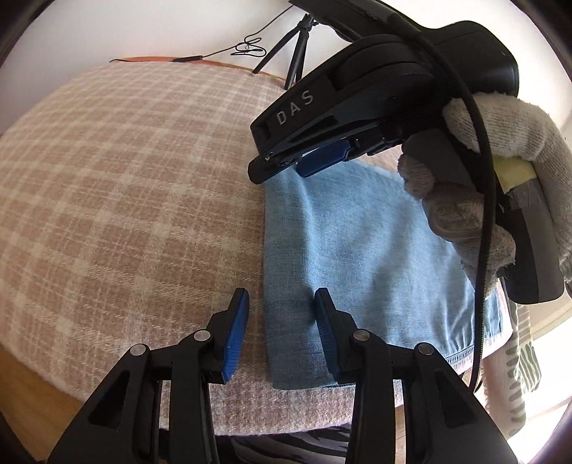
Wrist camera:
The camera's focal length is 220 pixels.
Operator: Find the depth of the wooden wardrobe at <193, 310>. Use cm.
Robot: can't see any wooden wardrobe
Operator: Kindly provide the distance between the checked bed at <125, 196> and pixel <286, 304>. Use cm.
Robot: 13.5
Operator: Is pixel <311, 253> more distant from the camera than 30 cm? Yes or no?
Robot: no
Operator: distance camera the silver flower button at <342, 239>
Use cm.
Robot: silver flower button not found
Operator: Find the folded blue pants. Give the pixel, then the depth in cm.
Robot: <361, 250>, 17.9 cm
